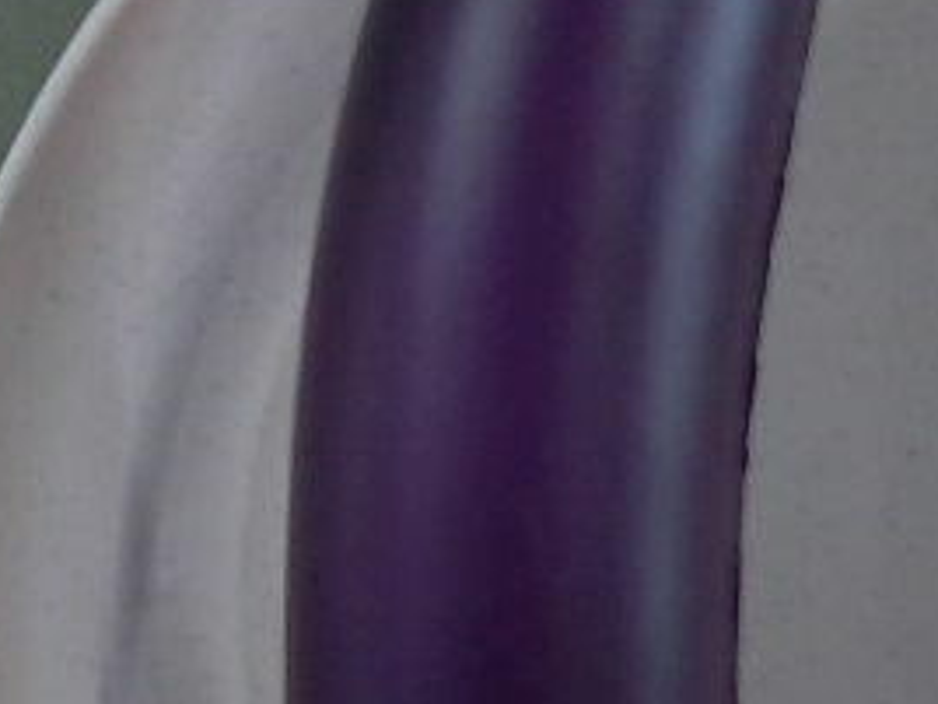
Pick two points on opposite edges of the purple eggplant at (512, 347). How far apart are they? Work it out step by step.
True size ~ 3.8 cm
Edges: (305, 330), (751, 368)
Apparent size = sqrt((751 - 305)**2 + (368 - 330)**2) = 448 px
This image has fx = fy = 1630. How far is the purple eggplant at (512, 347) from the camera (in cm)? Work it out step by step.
Depth = focal length * true size / apparent size = 1630 * 3.8 / 448 = 13.8 cm
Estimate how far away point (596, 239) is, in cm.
13.0
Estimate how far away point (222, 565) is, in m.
0.197
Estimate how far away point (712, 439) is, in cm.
13.5
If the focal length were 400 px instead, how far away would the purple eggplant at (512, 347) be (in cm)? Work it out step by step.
Depth = focal length * true size / apparent size = 400 * 3.8 / 448 = 3.4 cm
